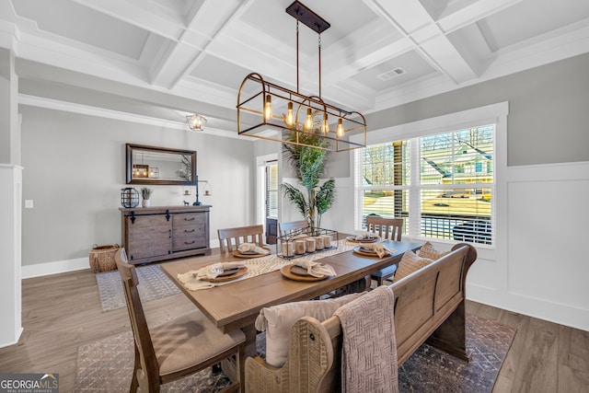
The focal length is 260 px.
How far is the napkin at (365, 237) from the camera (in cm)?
267.0
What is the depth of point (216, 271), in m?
1.642
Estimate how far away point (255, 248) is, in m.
2.170
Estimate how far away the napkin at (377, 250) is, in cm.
212.1
